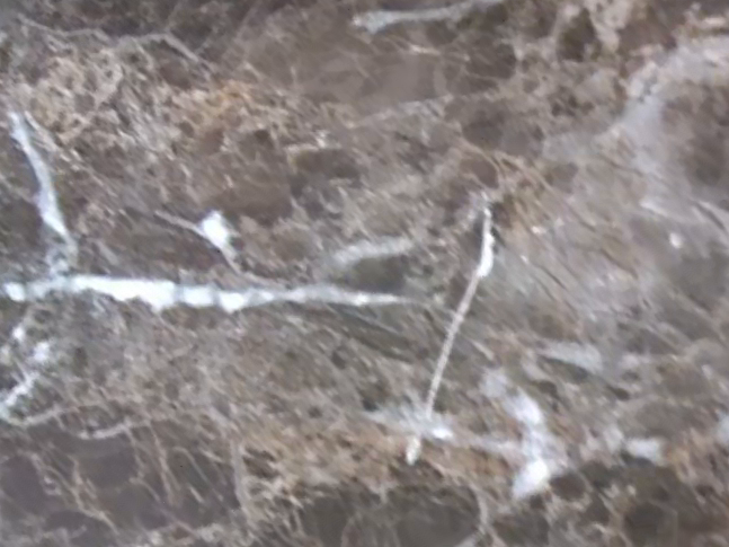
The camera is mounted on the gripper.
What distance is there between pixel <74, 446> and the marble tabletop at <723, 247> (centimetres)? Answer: 15 centimeters.
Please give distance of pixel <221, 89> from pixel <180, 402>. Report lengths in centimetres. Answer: 7 centimeters.
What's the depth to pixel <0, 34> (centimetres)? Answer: 23 centimeters.
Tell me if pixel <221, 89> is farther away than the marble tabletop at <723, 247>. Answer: Yes.
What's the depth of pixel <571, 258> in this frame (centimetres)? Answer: 15 centimeters.
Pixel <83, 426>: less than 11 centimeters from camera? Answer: No.
